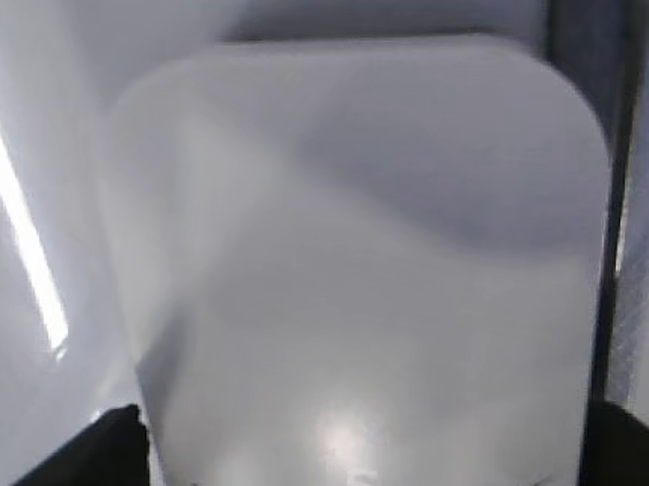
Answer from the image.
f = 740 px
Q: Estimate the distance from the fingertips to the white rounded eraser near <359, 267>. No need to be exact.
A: It's 37 mm.
